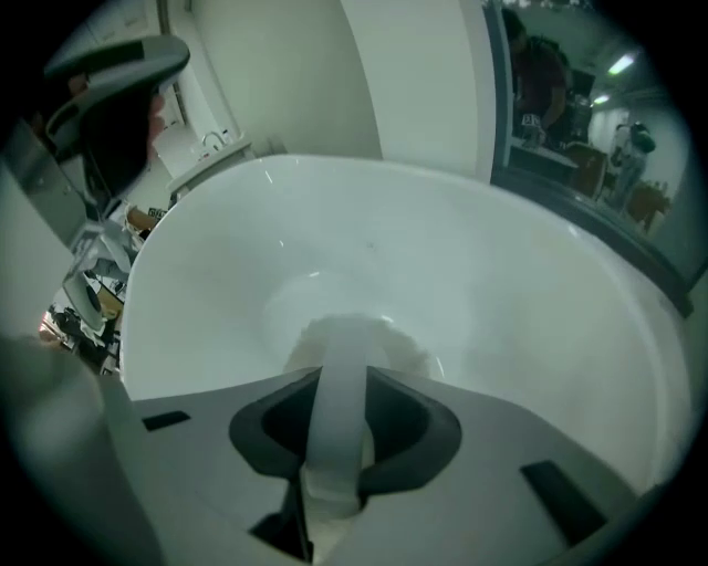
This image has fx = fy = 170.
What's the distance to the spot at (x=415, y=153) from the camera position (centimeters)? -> Around 27.2 centimeters.
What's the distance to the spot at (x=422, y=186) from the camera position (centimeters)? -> Around 29.5 centimeters.
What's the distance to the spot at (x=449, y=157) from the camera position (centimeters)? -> Around 23.2 centimeters.
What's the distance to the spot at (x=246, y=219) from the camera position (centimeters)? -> Around 61.9 centimeters.
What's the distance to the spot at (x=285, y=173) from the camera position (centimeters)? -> Around 54.4 centimeters.
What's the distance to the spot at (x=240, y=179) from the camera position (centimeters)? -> Around 58.3 centimeters.
